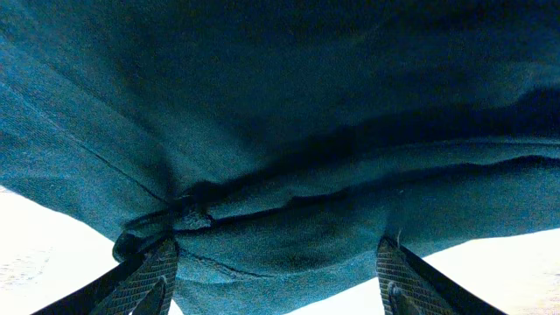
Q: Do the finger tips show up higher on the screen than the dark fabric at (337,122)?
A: no
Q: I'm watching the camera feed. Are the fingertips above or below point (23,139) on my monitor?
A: below
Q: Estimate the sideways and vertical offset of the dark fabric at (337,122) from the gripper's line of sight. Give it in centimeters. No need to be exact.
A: 2 cm to the right, then 4 cm up
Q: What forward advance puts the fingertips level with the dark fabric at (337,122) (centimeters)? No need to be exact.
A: roughly 1 cm
